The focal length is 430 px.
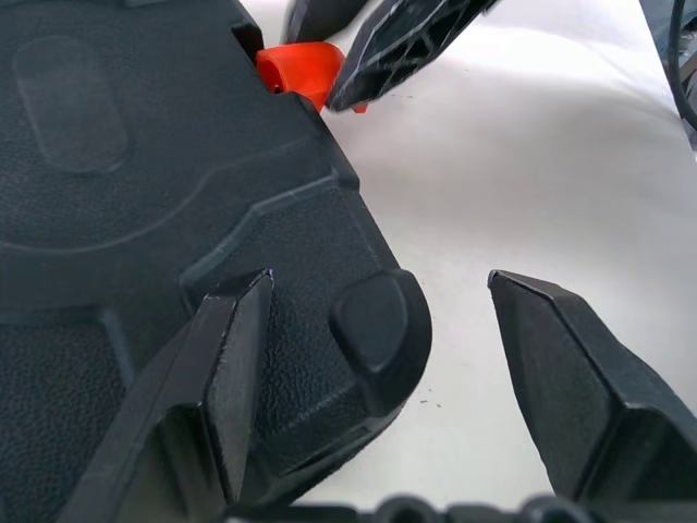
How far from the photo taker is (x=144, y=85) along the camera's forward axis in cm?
12.9

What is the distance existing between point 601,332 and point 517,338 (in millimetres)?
20

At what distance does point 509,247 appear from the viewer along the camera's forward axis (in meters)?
0.177

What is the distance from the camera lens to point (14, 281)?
0.095 meters

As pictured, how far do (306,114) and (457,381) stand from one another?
99 mm

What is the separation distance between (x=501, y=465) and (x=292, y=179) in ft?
0.353

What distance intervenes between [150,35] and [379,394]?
0.134m

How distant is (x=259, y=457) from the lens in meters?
0.091

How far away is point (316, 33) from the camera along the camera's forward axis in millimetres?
163

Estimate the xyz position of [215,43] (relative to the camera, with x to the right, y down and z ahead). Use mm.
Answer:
(-46, -76, 145)

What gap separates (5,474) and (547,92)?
26.3 centimetres

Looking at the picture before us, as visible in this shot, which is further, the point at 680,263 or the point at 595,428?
the point at 680,263

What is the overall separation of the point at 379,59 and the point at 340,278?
7.2 cm

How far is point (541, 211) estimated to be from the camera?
18.9cm

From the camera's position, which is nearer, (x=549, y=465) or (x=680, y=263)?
(x=549, y=465)

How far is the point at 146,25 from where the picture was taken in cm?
14.1

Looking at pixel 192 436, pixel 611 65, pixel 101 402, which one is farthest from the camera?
pixel 611 65

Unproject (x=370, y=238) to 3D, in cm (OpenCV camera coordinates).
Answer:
(0.6, -0.7, 12.3)

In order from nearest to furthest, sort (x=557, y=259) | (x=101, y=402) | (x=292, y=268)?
1. (x=101, y=402)
2. (x=292, y=268)
3. (x=557, y=259)

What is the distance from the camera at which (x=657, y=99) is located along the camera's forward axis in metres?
0.239

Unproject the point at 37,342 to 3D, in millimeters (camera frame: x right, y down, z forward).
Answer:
(-66, 17, 89)

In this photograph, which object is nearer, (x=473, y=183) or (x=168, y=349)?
(x=168, y=349)

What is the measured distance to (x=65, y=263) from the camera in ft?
0.325
